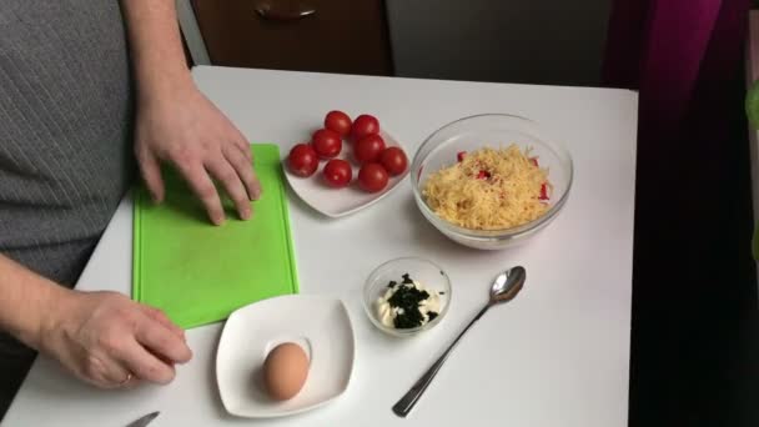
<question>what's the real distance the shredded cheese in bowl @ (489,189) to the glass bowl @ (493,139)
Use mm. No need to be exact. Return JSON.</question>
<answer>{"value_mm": 109}</answer>
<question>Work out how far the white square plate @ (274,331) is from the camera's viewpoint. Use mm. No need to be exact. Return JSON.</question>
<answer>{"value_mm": 1076}</answer>
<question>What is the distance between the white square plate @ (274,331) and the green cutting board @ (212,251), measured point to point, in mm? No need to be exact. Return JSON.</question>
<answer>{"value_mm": 128}</answer>
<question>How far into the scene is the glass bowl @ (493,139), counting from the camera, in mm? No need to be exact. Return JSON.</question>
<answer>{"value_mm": 1207}</answer>
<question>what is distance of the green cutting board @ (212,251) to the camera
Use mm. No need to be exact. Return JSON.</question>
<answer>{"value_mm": 1149}</answer>
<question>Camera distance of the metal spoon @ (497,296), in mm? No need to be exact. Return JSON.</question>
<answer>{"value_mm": 1077}</answer>
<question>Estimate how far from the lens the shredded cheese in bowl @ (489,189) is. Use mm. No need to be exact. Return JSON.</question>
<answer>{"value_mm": 1115}</answer>
